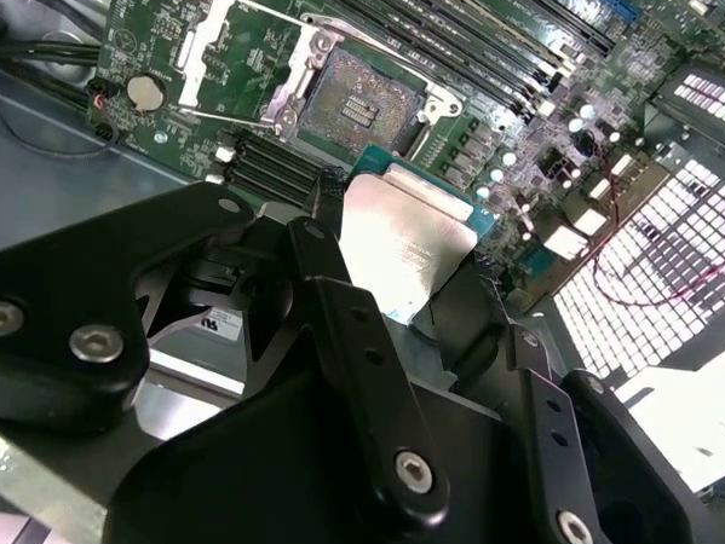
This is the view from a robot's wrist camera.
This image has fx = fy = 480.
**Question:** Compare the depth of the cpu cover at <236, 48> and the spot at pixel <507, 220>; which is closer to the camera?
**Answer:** Pretty sure it's the cpu cover at <236, 48>.

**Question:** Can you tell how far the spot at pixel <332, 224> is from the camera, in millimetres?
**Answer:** 121 mm or so.

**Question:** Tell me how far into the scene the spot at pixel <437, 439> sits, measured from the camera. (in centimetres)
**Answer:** 7.8 cm or so.

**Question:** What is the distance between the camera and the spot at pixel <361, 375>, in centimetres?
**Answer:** It's roughly 7.2 cm from the lens.

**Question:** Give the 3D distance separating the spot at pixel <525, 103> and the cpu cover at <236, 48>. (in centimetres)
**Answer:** That's roughly 16.5 cm.

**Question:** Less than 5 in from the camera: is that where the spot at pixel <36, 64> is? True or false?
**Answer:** false

